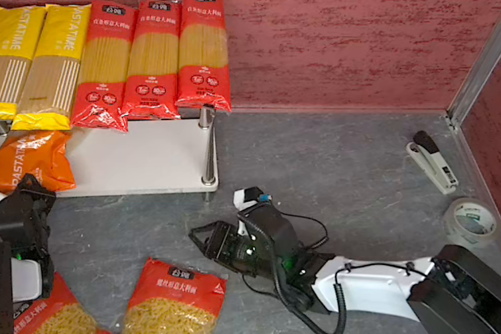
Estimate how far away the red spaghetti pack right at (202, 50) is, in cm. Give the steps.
Actual span ≈ 8.4 cm
Opposite edges: (178, 50), (227, 50)
Apparent span = 227 − 178 = 49 px
Focal length ≈ 480 px
Depth = focal length × actual span ÷ apparent span = 480 × 8.4 ÷ 49 = 82.3 cm
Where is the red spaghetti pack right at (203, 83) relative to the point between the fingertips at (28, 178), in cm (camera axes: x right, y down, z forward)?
34.5, -15.8, -19.1
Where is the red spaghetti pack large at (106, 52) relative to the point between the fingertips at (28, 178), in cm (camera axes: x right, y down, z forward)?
18.4, -21.6, -14.6
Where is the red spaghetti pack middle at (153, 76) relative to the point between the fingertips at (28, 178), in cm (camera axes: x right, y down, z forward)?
26.7, -16.9, -18.8
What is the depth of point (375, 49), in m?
1.11
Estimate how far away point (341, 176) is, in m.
1.12
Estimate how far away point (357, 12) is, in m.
1.03
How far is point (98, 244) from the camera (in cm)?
99.3
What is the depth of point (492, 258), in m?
0.98
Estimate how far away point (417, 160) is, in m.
1.13
